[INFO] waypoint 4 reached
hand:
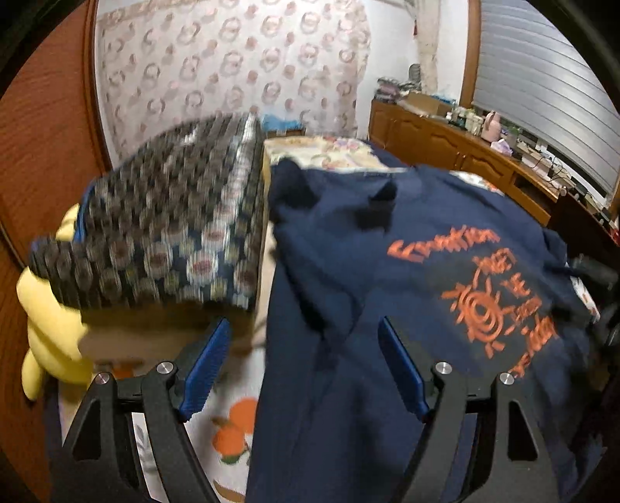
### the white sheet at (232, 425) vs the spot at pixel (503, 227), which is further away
spot at pixel (503, 227)

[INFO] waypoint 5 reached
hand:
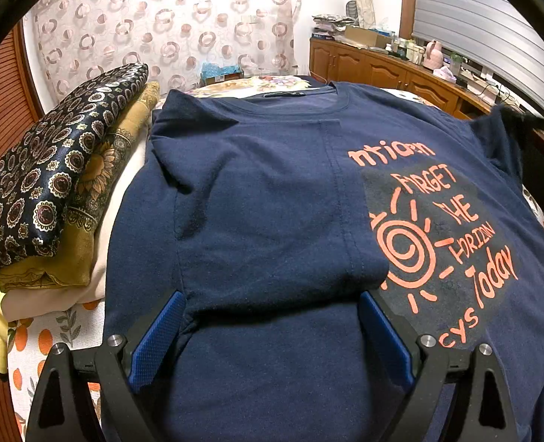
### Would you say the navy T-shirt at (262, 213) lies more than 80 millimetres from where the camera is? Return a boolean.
True

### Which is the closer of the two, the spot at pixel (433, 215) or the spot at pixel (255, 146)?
spot at pixel (433, 215)

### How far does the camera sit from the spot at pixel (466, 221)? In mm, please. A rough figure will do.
139

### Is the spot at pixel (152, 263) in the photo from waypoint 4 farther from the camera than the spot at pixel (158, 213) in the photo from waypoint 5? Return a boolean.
False

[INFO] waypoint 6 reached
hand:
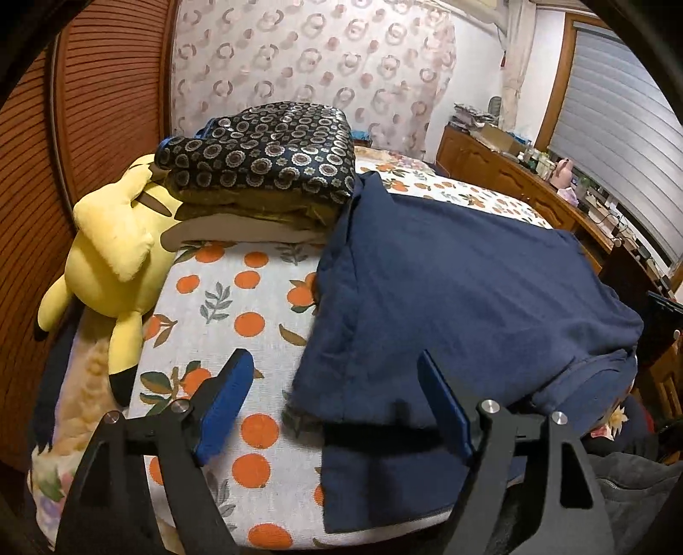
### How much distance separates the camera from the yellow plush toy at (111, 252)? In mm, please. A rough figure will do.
280

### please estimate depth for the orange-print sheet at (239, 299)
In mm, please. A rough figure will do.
183

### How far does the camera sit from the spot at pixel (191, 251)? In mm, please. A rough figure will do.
207

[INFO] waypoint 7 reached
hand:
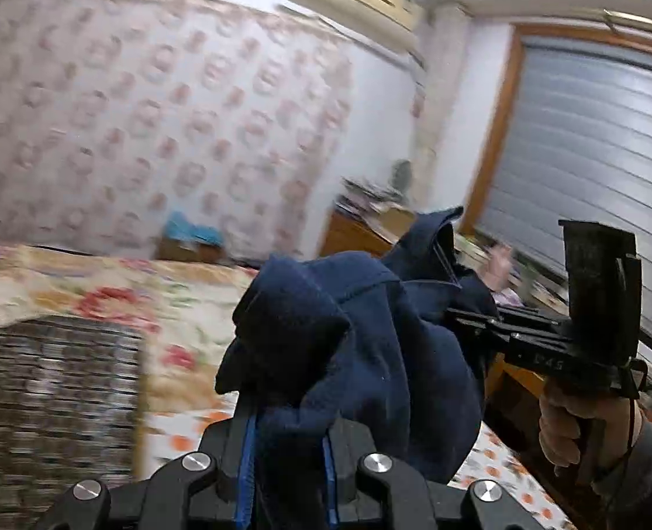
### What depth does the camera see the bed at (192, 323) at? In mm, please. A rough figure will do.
1018

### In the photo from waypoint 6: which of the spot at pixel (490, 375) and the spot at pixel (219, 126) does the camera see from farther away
spot at pixel (219, 126)

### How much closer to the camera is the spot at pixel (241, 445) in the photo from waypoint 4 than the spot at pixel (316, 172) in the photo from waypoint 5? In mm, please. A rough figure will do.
62

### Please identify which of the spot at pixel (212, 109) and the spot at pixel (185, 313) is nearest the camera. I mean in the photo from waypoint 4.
spot at pixel (185, 313)

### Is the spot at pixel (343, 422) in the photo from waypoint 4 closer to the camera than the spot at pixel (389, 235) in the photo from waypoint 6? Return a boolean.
True

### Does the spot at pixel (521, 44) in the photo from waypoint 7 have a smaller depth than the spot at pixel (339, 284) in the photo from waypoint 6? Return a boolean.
False

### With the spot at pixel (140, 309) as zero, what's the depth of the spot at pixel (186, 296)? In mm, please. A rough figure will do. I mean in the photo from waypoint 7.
167

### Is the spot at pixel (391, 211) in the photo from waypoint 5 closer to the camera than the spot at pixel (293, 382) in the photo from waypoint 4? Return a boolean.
False

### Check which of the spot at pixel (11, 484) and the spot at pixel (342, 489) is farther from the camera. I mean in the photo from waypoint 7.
spot at pixel (11, 484)

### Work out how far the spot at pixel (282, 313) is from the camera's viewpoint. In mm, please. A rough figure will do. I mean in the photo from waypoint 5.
109

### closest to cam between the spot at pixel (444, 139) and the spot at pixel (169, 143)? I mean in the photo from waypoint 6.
spot at pixel (169, 143)

